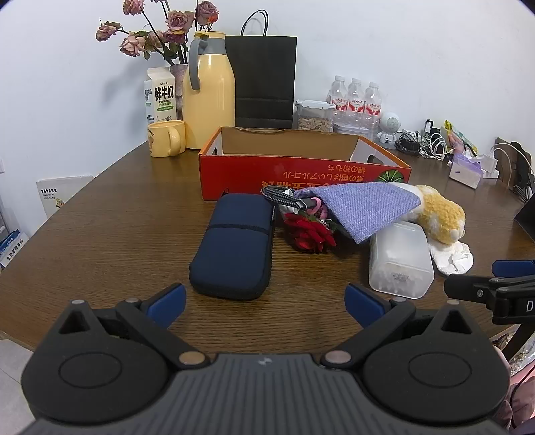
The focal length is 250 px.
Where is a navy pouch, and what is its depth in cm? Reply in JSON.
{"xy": [231, 265], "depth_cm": 21.6}
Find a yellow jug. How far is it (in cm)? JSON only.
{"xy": [209, 85], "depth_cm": 52.3}
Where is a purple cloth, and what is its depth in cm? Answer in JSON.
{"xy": [364, 207], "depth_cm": 24.9}
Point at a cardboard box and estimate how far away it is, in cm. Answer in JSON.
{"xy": [240, 160], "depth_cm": 33.1}
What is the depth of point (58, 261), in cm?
22.9
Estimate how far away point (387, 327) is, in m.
0.07
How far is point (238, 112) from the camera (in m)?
0.69
